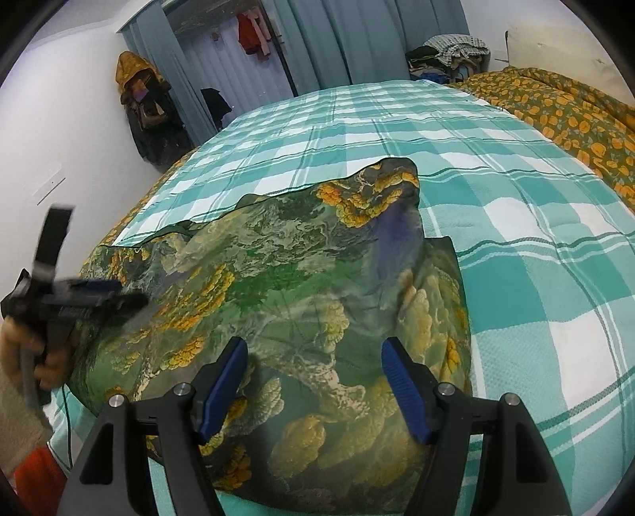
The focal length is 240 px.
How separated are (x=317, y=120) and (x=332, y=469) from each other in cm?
81.2

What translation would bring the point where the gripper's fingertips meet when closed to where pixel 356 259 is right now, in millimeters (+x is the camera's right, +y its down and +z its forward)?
(28, -47, 31)

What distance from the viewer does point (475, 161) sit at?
297 mm

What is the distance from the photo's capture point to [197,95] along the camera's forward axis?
70.35 inches

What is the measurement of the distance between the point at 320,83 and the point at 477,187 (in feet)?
7.036

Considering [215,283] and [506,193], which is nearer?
[215,283]

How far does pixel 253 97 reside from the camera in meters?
2.838

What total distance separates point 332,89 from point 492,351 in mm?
1574

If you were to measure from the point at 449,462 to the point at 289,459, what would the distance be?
7.9 cm

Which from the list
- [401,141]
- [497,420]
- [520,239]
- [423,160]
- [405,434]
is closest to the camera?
[497,420]

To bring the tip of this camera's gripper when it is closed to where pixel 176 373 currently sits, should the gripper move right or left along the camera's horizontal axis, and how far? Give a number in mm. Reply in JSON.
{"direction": "left", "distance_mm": 89}

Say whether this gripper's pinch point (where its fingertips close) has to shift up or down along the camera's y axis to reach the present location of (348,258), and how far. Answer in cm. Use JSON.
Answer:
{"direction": "up", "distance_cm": 4.8}

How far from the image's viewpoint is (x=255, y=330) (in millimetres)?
143

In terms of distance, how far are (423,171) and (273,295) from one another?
0.950 ft

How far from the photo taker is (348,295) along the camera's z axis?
145 millimetres

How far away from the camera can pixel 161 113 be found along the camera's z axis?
151.3cm

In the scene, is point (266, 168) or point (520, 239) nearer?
point (520, 239)

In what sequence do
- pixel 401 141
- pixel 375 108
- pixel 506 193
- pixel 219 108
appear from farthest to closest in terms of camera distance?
pixel 219 108, pixel 375 108, pixel 401 141, pixel 506 193

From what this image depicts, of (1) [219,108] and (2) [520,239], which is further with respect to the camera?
(1) [219,108]

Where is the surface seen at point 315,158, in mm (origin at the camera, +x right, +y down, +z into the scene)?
(4, -226, 434)

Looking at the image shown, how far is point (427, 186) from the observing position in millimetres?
279

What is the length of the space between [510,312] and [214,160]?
79.9cm

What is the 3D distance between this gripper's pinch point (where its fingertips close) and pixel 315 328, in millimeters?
10

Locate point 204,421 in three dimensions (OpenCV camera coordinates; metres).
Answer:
(-0.034, 0.046, 0.061)

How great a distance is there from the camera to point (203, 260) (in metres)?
0.213

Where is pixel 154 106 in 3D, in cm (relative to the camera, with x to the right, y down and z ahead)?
(-141.3, -150.0, 143.8)

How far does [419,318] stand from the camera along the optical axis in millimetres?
126
